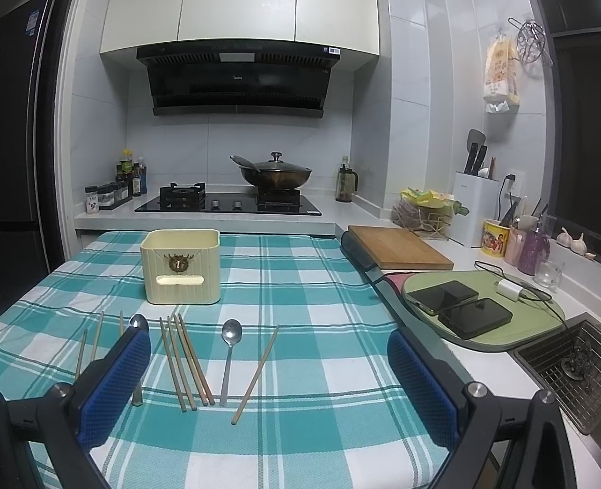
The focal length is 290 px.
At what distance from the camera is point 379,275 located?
2.118ft

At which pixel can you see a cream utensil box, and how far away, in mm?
[181,266], 514 mm

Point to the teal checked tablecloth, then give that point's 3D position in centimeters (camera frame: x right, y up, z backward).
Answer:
[319,434], at (3.0, -23.0, -29.5)

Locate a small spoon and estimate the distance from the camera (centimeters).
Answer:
(232, 333), 45.7 centimeters

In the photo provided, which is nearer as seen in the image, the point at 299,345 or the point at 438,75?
the point at 299,345

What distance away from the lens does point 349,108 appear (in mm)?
1458

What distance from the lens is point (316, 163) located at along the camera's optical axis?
60.23 inches

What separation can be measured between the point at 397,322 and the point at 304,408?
0.292 metres

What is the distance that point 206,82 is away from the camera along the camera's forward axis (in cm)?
115.4

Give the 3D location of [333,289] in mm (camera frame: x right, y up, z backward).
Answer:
(79, -105, -666)

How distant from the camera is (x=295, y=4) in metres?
0.915

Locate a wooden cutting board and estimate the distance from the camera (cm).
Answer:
(399, 247), 75.9 cm

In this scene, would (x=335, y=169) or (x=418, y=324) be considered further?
(x=335, y=169)

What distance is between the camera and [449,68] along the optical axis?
85.2 cm

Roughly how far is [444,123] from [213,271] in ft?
3.265

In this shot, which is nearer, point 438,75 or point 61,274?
point 61,274

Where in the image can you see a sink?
(577, 369)

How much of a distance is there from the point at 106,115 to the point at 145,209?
553 millimetres

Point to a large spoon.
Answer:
[139,321]

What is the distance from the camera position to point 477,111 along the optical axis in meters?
0.882

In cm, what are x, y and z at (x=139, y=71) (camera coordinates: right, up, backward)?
(-85.5, 96.0, -119.1)

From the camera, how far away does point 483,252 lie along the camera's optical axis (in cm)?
84.5

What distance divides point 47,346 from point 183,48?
3.804ft
